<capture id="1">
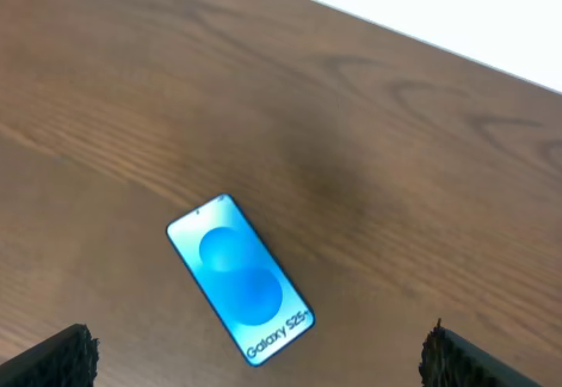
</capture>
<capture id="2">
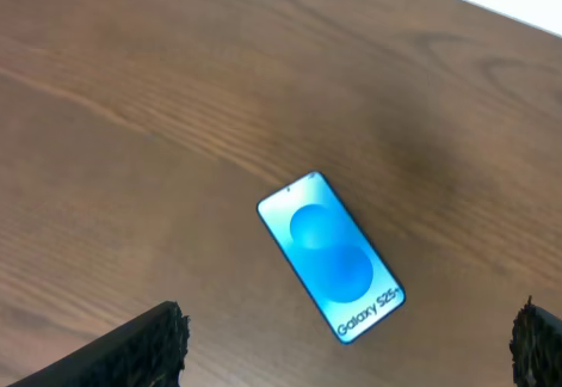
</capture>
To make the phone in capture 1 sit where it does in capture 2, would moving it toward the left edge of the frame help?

No

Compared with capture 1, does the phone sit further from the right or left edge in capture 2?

Left

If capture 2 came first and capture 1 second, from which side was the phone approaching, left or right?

Right

